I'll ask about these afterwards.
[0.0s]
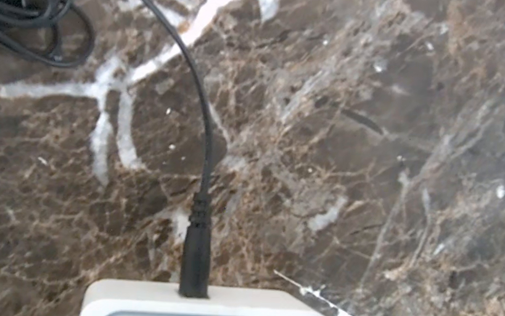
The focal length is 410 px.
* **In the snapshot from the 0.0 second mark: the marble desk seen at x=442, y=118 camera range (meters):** 0.157
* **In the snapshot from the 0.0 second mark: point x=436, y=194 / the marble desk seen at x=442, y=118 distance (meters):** 0.025
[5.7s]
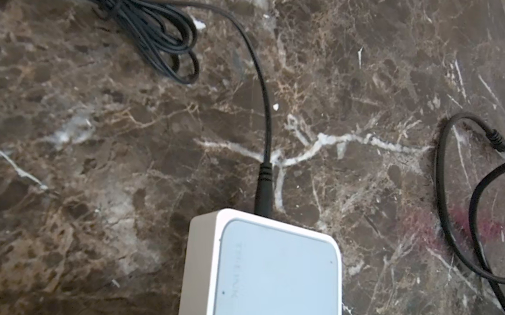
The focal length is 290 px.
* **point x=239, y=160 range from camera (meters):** 0.147
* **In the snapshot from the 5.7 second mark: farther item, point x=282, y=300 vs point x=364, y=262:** point x=364, y=262
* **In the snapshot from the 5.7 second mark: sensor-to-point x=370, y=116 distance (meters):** 0.231
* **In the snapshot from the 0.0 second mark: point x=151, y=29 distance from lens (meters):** 0.124
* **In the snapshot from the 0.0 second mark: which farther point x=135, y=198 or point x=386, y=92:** point x=386, y=92
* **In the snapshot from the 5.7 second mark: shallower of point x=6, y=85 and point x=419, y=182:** point x=6, y=85
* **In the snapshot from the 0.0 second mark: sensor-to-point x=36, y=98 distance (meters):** 0.112
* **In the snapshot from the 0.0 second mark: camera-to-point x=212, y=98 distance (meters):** 0.129
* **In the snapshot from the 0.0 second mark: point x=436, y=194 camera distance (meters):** 0.155
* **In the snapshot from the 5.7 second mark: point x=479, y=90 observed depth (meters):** 0.380
